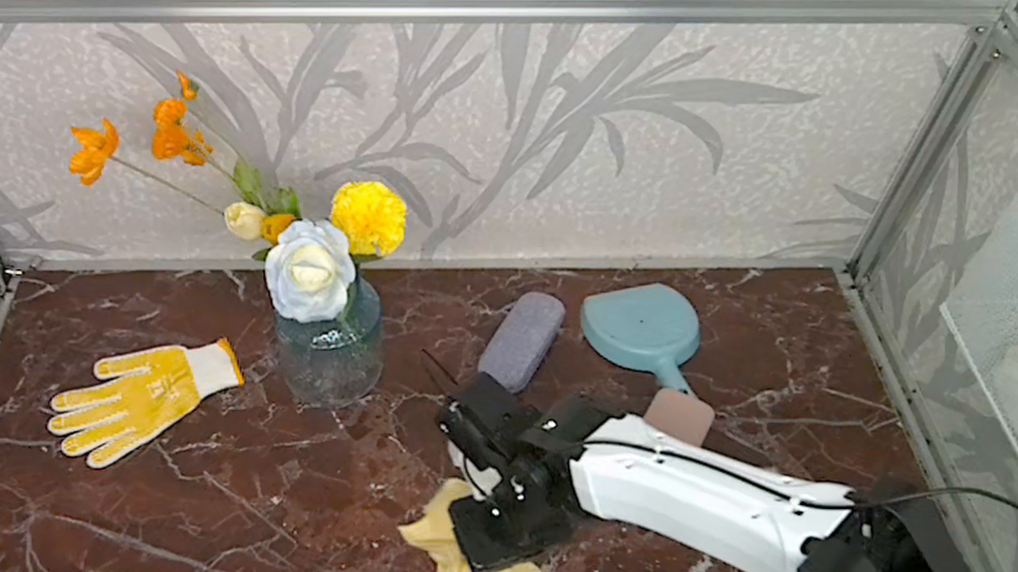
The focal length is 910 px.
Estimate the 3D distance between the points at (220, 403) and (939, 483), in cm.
84.6
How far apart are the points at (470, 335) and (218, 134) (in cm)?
40.3
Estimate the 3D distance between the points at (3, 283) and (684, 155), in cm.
92.2
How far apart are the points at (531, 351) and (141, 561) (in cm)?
50.8
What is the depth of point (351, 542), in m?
0.978
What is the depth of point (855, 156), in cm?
114.7
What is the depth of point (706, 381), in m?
1.109
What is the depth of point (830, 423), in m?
1.078
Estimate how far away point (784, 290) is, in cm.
121.0
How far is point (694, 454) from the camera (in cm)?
59.5
